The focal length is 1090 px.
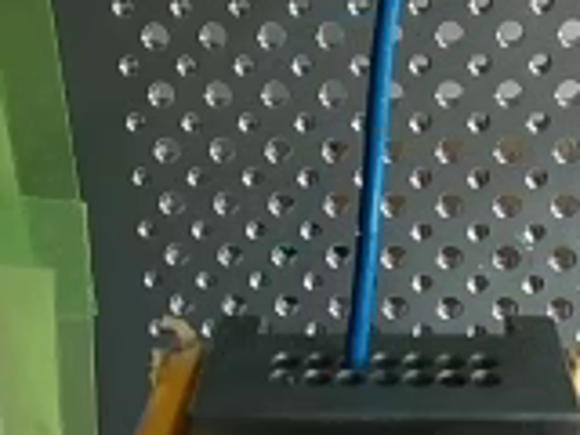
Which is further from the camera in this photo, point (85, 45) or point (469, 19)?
point (85, 45)

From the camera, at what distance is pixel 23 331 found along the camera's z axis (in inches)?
16.74

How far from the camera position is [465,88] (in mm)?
366

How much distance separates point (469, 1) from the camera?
0.36 m

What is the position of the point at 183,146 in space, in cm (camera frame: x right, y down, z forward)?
(-3.8, -2.5, 38.9)

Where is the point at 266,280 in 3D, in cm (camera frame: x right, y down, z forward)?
(-0.9, 2.3, 40.4)

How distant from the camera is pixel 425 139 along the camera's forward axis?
374mm

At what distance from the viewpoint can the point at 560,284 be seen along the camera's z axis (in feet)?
1.27

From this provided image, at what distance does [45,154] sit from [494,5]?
0.546 feet

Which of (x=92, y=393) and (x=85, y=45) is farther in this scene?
(x=92, y=393)

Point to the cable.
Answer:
(378, 143)

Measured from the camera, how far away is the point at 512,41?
361mm

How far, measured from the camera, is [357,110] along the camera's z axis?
37.5 centimetres

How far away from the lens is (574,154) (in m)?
0.37

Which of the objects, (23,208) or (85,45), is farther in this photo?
(23,208)

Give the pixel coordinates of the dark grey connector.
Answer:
[386,386]

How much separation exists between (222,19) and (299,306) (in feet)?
0.35

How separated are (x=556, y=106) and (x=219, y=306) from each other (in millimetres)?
143

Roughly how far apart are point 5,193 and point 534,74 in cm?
19.4
